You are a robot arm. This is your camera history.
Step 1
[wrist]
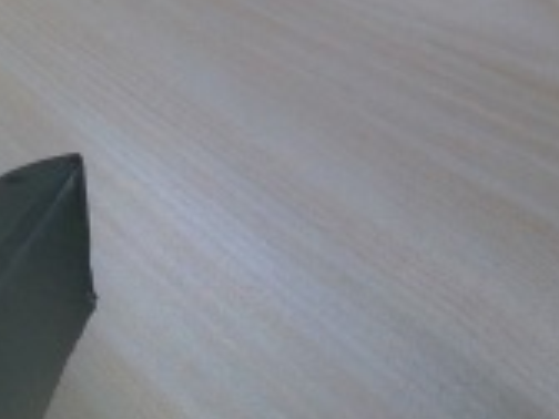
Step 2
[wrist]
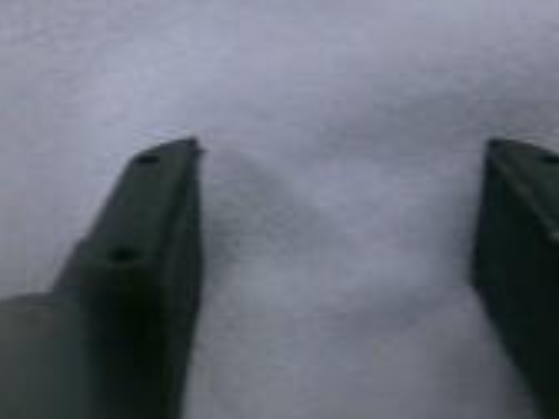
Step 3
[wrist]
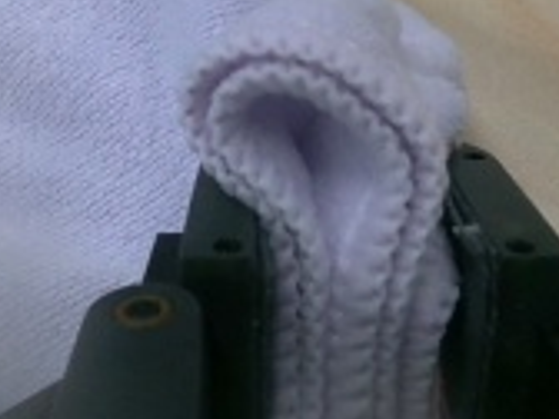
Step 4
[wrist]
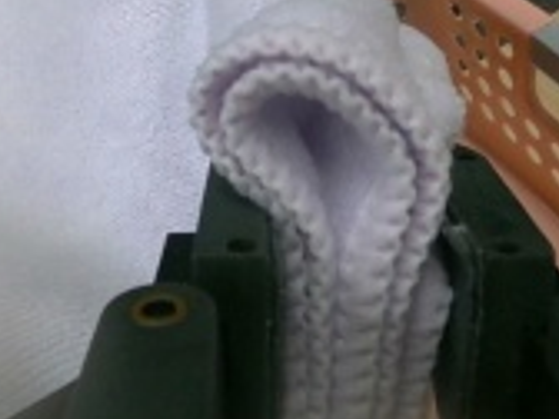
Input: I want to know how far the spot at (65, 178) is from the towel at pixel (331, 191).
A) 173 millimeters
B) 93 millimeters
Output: B
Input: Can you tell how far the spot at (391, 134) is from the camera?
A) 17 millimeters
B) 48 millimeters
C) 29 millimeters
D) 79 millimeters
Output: D
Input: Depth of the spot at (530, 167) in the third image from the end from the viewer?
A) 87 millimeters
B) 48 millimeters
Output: A
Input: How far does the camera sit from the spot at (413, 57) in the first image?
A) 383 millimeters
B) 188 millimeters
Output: B
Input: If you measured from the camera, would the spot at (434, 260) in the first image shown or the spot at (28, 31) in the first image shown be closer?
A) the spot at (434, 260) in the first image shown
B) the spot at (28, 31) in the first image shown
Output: A
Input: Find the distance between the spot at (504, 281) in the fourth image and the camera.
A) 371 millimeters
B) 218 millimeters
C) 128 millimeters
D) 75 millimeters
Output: D
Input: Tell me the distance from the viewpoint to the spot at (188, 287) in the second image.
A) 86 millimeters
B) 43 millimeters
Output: A
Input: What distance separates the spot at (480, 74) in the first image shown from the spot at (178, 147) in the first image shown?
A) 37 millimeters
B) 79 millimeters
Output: B
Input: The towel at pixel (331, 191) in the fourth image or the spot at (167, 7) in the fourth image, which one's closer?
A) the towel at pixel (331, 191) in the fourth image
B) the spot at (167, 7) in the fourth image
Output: A
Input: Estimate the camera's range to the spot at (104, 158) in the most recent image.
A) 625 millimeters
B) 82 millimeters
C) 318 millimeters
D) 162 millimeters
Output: D
